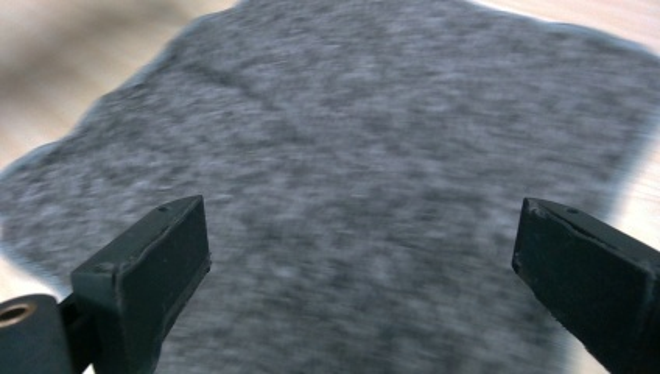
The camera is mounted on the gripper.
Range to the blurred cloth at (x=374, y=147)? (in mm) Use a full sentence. From where the picture was taken, the blurred cloth at (x=374, y=147) is about 178 mm away.
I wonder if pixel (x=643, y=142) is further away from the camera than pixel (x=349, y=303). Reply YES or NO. YES
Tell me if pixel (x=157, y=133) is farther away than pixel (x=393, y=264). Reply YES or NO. YES
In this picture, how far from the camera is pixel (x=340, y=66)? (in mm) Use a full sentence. From the lens, pixel (x=340, y=66) is about 209 mm away.
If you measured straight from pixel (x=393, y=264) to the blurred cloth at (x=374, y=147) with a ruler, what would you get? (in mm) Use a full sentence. The real-world distance between pixel (x=393, y=264) and the blurred cloth at (x=374, y=147) is approximately 62 mm.
